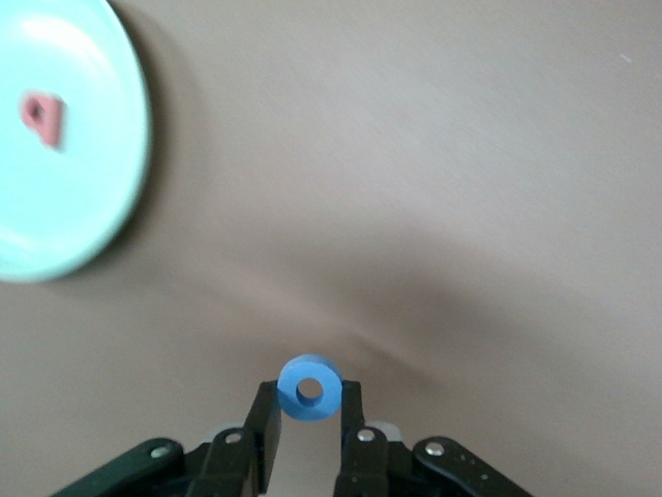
[request] Work out whether the spot at pixel (218, 312) or the spot at pixel (474, 121) is the more distant one.
[reply] Looks like the spot at pixel (218, 312).
[request] Given 120 millimetres, is the spot at pixel (575, 167) nearer the camera than that?
[reply] No.
[request] the depth at the spot at pixel (257, 469)?
[reply] Its depth is about 122 millimetres.
